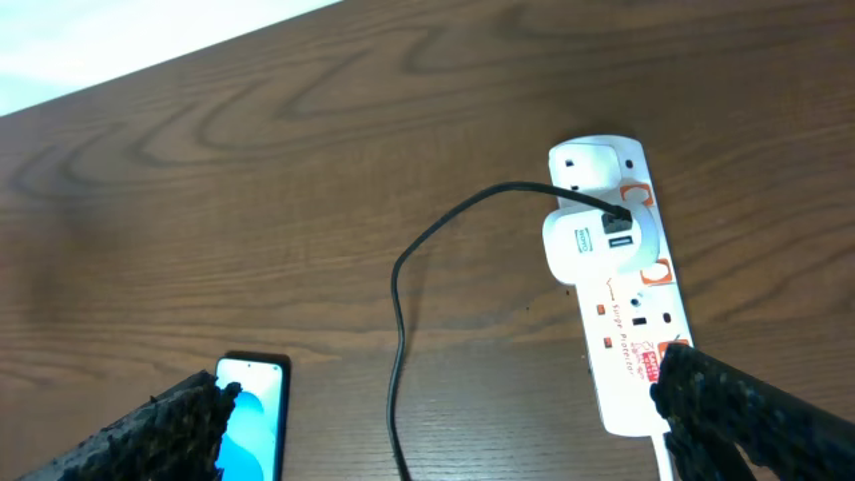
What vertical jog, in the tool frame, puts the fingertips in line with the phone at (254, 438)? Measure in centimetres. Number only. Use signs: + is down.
24.1
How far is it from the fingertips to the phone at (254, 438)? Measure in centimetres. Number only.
34.2
